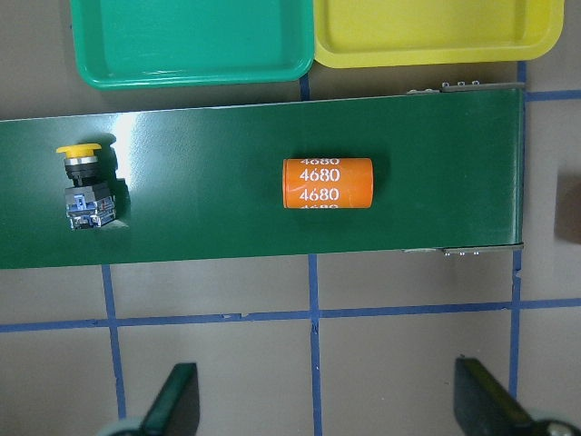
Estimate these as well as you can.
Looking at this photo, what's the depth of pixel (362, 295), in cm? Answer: 50.3 centimeters, roughly.
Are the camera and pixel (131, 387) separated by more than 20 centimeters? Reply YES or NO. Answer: YES
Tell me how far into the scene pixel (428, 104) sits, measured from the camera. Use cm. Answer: It's about 40.1 centimeters away.
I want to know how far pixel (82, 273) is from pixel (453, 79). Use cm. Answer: Looks like 48.3 centimeters.
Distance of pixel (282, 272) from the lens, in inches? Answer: I'd estimate 19.7 inches.
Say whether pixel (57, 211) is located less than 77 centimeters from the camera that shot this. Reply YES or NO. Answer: YES
